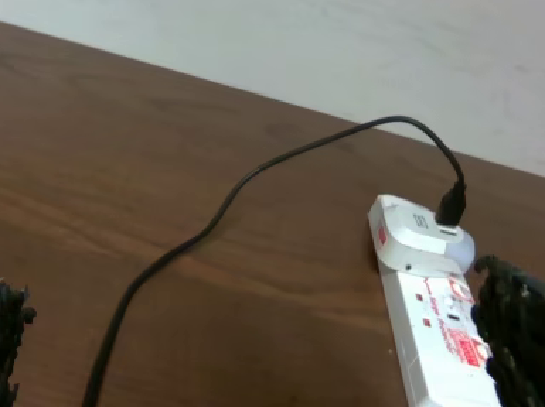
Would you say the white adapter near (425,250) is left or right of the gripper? Right.
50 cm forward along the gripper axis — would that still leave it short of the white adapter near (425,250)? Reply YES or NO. NO.
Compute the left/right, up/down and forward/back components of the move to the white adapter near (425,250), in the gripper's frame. 13.4 cm to the right, 13.1 cm down, 19.8 cm forward.
